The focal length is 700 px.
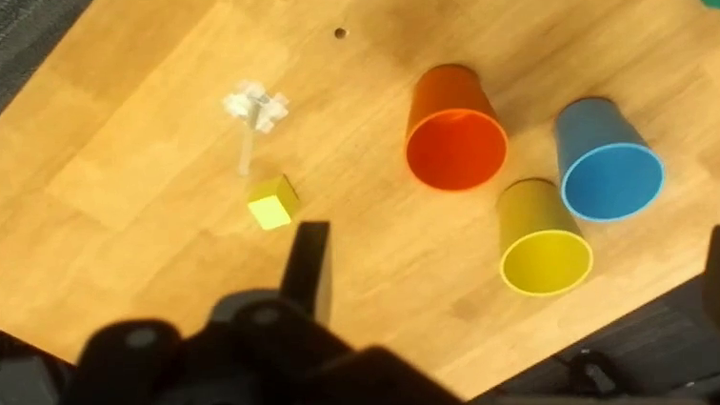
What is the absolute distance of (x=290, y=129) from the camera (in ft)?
1.975

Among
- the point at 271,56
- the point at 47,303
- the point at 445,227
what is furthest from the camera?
the point at 47,303

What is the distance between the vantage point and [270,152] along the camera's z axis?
2.031ft

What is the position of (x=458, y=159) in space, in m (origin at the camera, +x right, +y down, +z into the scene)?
(0.078, -0.034, 0.546)

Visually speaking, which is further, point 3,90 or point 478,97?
point 3,90

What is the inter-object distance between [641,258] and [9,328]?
66.7 centimetres

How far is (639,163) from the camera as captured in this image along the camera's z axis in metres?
0.539

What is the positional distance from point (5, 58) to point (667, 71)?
1261 millimetres

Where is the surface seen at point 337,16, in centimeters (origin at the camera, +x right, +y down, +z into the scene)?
(-1.7, -14.3, 53.2)

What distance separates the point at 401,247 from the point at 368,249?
0.033m

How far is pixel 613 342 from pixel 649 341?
0.093 meters

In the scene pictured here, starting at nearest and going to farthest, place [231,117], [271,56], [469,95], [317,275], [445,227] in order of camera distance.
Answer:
[317,275] → [469,95] → [271,56] → [231,117] → [445,227]

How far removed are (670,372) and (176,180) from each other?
5.746ft

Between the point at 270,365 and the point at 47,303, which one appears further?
the point at 47,303

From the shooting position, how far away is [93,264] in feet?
2.328

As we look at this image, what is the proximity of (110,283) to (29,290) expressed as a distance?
8.4 cm

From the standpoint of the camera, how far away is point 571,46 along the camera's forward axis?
1.787ft

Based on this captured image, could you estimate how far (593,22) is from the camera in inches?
20.89

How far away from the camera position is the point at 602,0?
0.518 m

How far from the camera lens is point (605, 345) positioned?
189.2 cm

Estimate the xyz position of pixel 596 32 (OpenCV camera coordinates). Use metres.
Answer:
(0.186, -0.133, 0.537)

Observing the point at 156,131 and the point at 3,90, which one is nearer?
the point at 156,131

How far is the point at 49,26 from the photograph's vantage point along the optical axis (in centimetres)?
131.9
